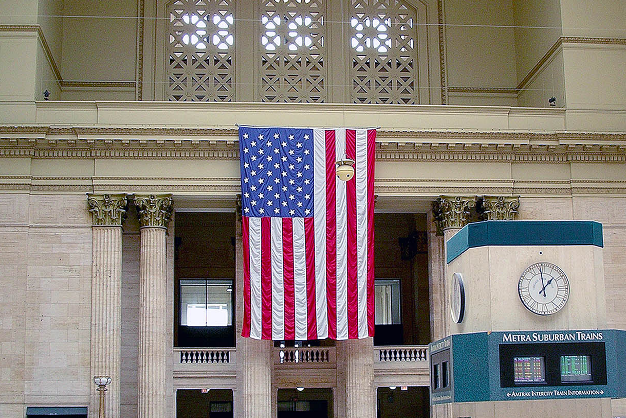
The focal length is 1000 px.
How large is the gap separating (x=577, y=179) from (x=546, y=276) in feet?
64.1

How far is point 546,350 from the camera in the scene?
990 cm

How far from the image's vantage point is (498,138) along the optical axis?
28607 mm

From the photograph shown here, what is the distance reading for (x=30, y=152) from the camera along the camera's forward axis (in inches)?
1101

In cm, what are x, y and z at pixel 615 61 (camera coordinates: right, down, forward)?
(896, -437, 2954)

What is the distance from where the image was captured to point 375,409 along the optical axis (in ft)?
92.7

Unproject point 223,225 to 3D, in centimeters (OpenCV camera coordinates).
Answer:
(-322, 58, 3619)

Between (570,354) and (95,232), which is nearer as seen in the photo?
(570,354)

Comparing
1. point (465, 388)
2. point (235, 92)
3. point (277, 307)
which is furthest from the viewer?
point (235, 92)

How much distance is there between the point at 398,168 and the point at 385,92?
15.2 ft

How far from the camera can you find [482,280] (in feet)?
33.6

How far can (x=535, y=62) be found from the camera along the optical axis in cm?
3173

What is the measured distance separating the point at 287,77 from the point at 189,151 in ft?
17.9

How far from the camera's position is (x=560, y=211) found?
29.0 metres

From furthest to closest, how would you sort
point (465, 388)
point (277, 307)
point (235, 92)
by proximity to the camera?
point (235, 92) > point (277, 307) > point (465, 388)

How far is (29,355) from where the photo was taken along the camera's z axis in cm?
2722

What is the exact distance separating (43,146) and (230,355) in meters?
7.95

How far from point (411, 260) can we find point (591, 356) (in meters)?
27.1

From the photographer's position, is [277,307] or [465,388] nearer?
[465,388]

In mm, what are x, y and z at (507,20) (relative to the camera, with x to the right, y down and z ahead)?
(6606, -6396, 34005)

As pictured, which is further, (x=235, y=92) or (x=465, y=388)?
(x=235, y=92)

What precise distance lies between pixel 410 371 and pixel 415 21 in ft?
38.6

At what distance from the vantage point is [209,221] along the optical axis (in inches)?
1424
